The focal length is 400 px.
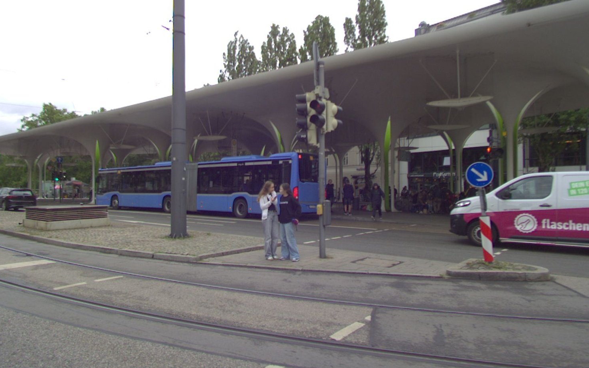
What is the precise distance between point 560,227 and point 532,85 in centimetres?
1190

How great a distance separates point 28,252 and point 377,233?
10368mm

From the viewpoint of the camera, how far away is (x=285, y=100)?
880 inches

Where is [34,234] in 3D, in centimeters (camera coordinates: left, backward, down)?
(783, -1137, 149)

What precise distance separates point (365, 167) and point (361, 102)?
31.7 metres

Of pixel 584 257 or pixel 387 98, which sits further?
pixel 387 98

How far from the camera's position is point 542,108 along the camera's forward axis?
2666cm

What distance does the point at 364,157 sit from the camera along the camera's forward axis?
161ft

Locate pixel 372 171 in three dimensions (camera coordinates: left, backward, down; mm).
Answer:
(-10405, -54400, -1617)

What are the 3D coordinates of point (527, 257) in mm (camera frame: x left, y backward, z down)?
(-3669, -6675, 1139)

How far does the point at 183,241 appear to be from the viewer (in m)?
9.96

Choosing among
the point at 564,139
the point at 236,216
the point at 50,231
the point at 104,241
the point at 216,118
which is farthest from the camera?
the point at 564,139

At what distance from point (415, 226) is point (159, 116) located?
17.6m

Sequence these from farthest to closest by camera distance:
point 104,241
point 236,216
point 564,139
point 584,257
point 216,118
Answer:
point 564,139, point 216,118, point 236,216, point 104,241, point 584,257

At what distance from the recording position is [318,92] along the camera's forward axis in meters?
7.87

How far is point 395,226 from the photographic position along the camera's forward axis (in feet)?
55.2

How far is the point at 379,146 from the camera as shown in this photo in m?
26.4

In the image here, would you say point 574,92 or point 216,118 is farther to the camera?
point 216,118

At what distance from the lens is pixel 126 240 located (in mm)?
10148

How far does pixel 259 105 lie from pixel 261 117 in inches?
91.0

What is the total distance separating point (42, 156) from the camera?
45.5 m

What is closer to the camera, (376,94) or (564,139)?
(376,94)

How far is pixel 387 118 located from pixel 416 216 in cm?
689
